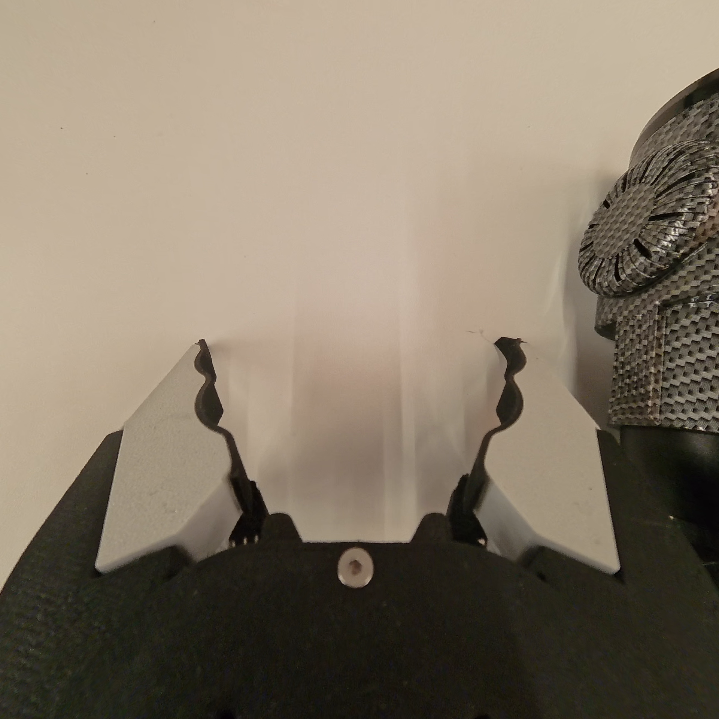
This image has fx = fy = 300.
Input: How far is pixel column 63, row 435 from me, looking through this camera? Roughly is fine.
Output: That's 14 cm.
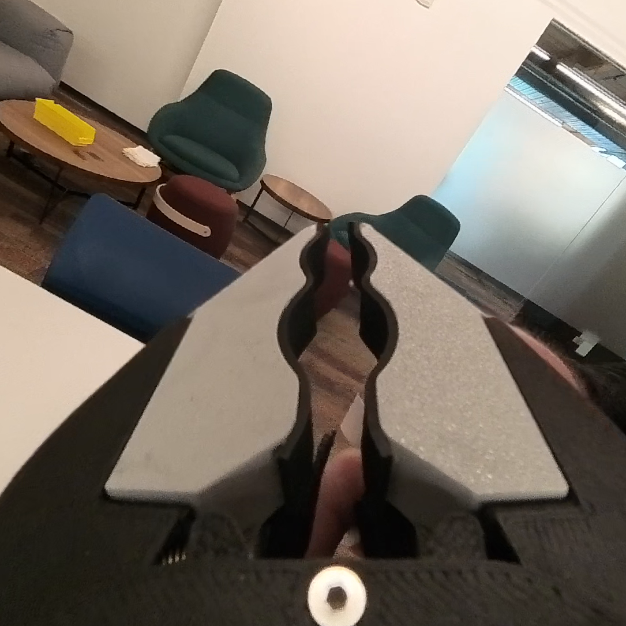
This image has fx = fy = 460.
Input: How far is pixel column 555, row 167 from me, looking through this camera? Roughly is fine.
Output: That's 344 cm.
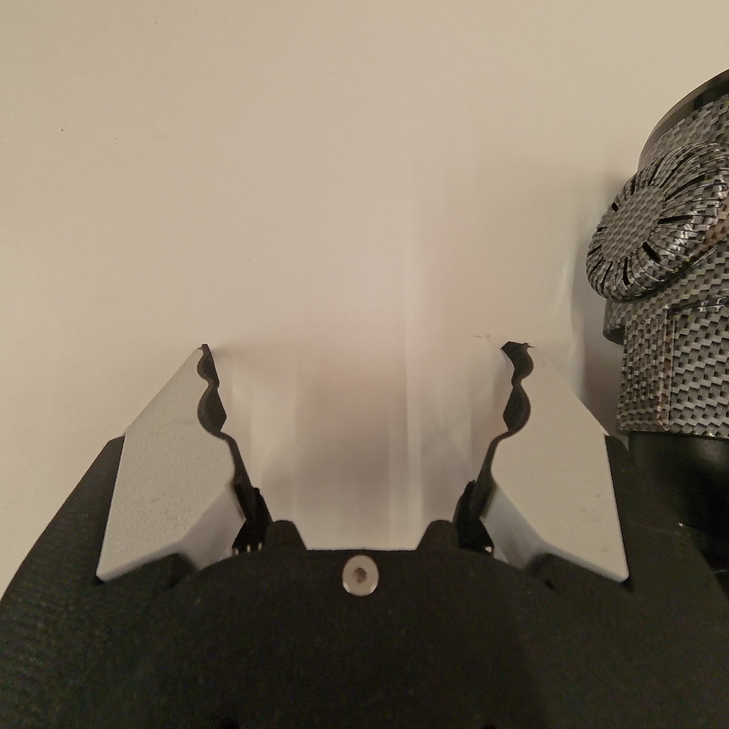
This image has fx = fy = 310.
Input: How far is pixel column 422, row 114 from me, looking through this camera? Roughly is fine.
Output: That's 17 cm.
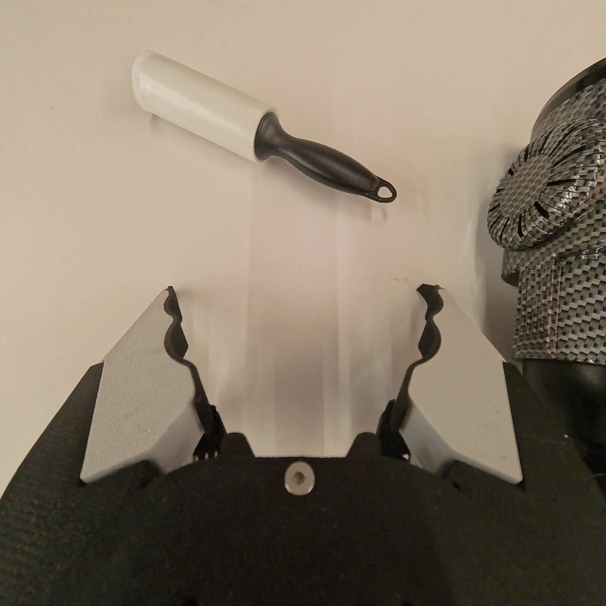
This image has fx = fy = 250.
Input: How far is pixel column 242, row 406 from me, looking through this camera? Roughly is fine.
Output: That's 13 cm.
